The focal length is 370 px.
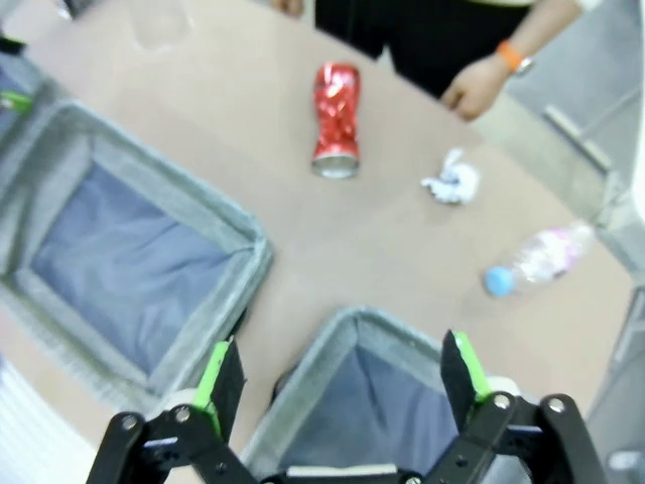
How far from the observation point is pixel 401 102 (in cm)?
43.6

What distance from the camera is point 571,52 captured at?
162.4 centimetres

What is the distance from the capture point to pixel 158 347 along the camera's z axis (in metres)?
0.350

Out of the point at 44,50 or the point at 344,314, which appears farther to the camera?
the point at 44,50

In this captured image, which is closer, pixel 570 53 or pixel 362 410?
pixel 362 410

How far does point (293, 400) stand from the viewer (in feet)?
1.141

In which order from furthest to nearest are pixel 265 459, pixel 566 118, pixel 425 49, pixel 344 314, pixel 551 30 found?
pixel 566 118, pixel 425 49, pixel 551 30, pixel 265 459, pixel 344 314

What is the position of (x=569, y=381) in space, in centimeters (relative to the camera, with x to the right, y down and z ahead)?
(32.9, 17.2, 38.7)

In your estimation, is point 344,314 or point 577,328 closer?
point 344,314

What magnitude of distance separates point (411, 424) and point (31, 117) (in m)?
0.571

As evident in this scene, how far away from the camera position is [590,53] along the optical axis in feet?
5.114

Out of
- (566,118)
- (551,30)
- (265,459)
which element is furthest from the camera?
(566,118)

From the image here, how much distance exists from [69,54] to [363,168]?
1.584ft

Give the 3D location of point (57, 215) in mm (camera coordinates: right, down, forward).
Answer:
(-312, -43, 360)

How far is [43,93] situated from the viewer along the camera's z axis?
1.074 ft

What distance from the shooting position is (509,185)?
0.430 m

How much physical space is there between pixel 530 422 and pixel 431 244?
33.1 cm

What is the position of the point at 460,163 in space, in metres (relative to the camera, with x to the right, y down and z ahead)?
(0.173, -0.108, 0.427)

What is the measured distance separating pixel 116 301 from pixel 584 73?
96.58 inches

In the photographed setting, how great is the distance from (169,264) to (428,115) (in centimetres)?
35.7

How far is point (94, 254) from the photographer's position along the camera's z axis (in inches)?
14.19

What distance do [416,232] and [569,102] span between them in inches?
73.86

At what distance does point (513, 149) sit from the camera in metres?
1.487
